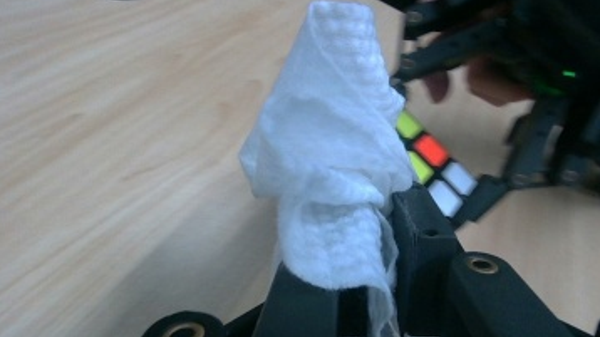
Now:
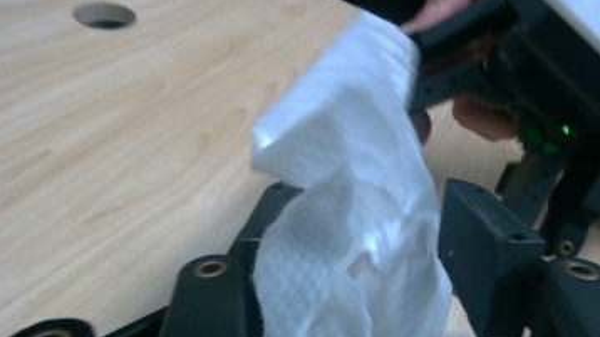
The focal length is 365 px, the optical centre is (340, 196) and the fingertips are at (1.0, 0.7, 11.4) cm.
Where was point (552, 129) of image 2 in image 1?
[557, 75]
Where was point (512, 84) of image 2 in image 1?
[524, 38]
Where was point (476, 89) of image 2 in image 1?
[493, 45]
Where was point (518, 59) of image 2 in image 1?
[531, 14]
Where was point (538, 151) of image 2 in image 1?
[544, 97]
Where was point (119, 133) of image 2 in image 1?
[144, 99]
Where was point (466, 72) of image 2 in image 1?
[486, 29]
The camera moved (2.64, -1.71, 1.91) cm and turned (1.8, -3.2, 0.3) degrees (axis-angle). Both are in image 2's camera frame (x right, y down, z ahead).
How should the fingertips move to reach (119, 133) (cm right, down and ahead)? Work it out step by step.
In image 1: (144, 99)
Lens distortion: small
Without the rotation = (144, 99) rotated by (-1.8, 3.2, -0.3) degrees = (170, 115)
Shift in x = 170 - 119 = 51 px
Pixels from centre = 170 - 340 = -170 px
Depth = (focal length · move right - pixels from centre · move ahead) / shift = (365 · 2.64 - (-170) · 1.91) / 51 = (963.6 - (-324.7)) / 51 = 1288.3 / 51 = 25.3 cm
Right of the camera = (x - centre x) · depth / focal length = (119 - 340) · 25.3 / 365 = -15.3 cm
Down from the camera = (y - centre y) · depth / focal length = (133 - 196) · 25.3 / 365 = -4.4 cm
Offset = (right, down, depth) - fingertips = (-15.3, -4.4, 25.3) - (1.0, 0.7, 11.4) = (-16.3, -5.1, 13.9) cm
Is that point where the fingertips would close? no
